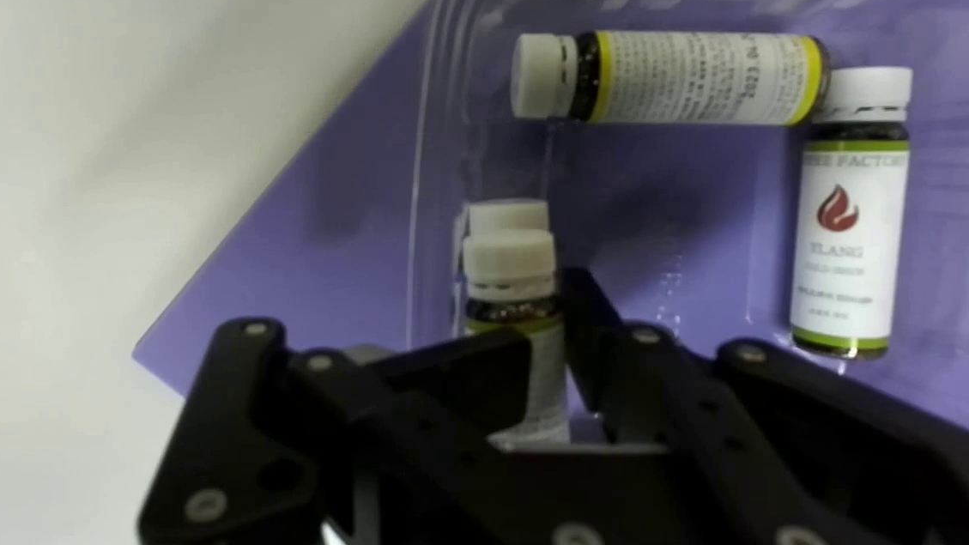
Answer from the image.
Longest visible extent of the bottle at (856,148)? Answer in a sentence.
It's about 3.2 in long.
I want to know how far the bottle at (856,148) is from the camera. Answer in a sentence.
I'd say 6.8 in.
